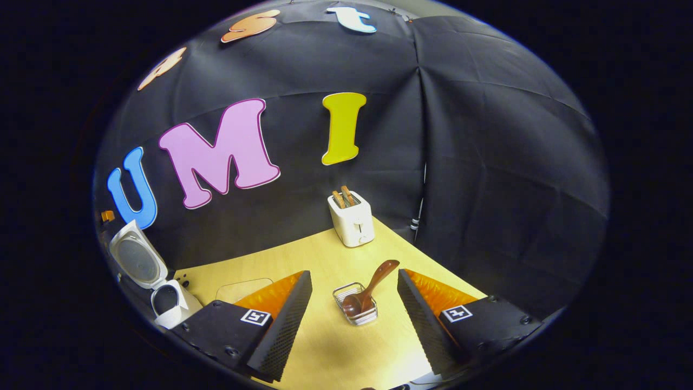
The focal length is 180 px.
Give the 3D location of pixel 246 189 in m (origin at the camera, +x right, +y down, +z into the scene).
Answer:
(-0.325, -0.040, 0.495)

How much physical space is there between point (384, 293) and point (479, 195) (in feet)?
1.64

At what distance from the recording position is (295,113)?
44.6cm

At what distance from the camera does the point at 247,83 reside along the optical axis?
31.4 centimetres

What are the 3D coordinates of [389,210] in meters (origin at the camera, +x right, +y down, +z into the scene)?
(0.202, 0.059, 0.831)

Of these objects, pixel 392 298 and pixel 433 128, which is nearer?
pixel 392 298

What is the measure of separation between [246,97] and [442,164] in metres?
0.72

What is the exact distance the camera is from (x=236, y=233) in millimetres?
564

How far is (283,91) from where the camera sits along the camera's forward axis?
0.39 meters

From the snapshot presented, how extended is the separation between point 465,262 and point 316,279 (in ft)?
2.05

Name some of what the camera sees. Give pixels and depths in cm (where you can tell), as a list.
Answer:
- wire chopstick holder [356,311]
- wooden table [335,346]
- white toaster [352,219]: 57.6 cm
- clear rice container [238,289]
- dark wooden spoon [371,287]
- cooker [170,300]

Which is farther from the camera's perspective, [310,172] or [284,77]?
[310,172]

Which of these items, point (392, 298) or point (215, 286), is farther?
point (215, 286)

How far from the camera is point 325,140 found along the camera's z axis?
55.4 centimetres

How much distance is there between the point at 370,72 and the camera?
457 mm

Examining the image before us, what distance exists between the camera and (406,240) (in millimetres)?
884

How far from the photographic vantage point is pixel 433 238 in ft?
2.35

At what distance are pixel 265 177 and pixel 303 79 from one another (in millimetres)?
370
